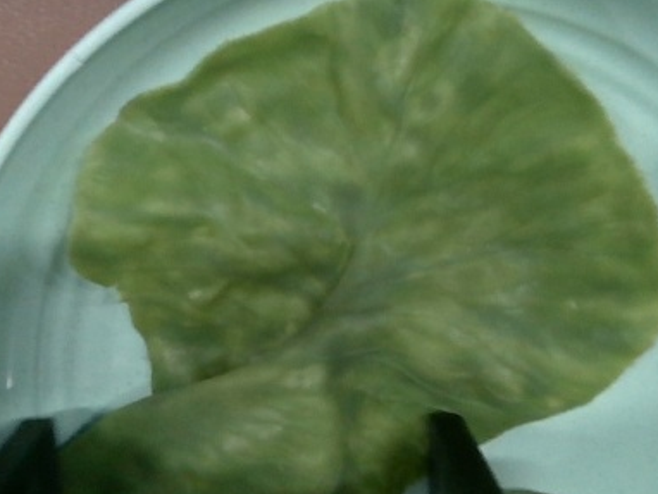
### Please compute the straight-line distance between the surface at (455, 123) and the surface at (285, 136).
approx. 1.3 inches

### Which is closest to the camera between the surface at (455, 123) and the surface at (562, 467)?
the surface at (455, 123)

### Okay, the surface at (603, 439) versus the surface at (565, 119): which one's closer to the camera?
the surface at (565, 119)

### Determine whether the surface at (329, 185) is positioned at a distance of less than 10 inches from the camera. Write 1 for yes and 0 for no.
1

### From where this photo was taken, how far away is the surface at (107, 365)?
approx. 5.7 inches

### What is the distance between the camera and the surface at (285, 136)?
approx. 5.3 inches

### How far would I have to move to get from the surface at (603, 439) to the surface at (565, 119) in a straight line?
approx. 2.8 inches

